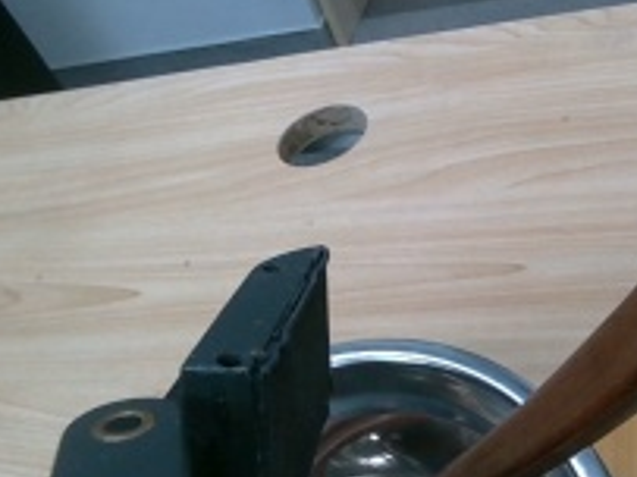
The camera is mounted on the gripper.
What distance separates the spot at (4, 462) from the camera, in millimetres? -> Estimated at 287 millimetres.
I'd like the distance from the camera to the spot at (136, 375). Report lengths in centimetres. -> The camera is 29.3 centimetres from the spot at (136, 375).
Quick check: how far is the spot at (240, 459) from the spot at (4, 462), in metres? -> I get 0.248 metres.
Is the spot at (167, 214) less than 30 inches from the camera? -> yes
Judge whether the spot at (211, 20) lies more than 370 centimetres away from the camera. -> no
